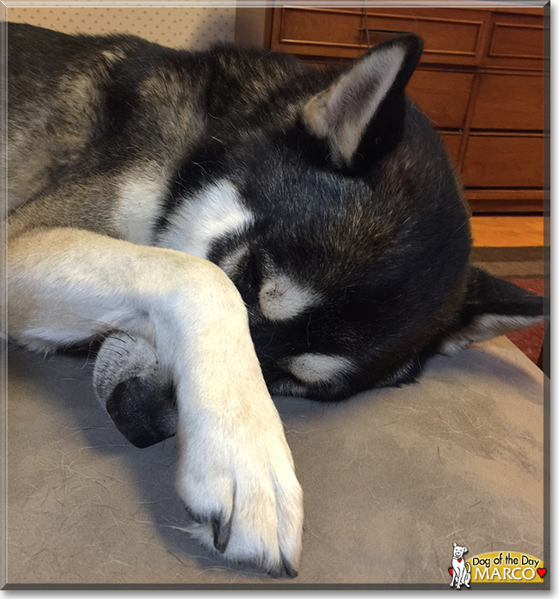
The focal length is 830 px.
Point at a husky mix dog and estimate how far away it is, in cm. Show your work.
Location: (235, 248)
Opposite edges: (11, 33), (377, 386)
Size in the image = sqrt((377 - 11)^2 + (386 - 33)^2) = 508 px
Actual size: about 43.8 cm
Depth = focal length * actual size / size in the image = 830 * 43.8 / 508 = 71.6 cm
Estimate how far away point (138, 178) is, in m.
0.757
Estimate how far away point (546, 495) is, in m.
0.678
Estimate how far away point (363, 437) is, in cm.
70.9
